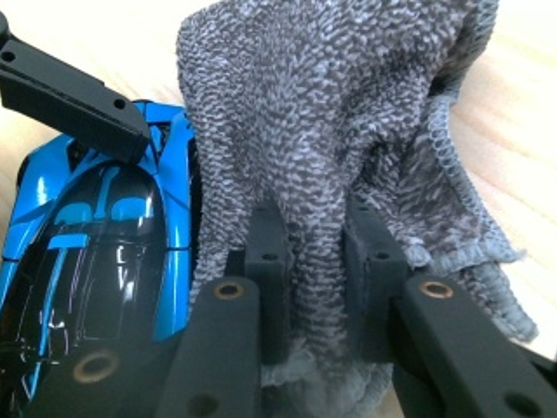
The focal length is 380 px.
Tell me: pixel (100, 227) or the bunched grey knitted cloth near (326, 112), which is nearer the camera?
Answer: The bunched grey knitted cloth near (326, 112)
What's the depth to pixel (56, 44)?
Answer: 18.9 centimeters
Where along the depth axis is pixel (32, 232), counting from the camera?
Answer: 11.5 centimeters
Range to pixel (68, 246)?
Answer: 10.1 centimeters
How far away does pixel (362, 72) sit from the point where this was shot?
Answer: 8.0 centimeters
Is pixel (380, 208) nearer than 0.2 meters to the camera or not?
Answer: Yes
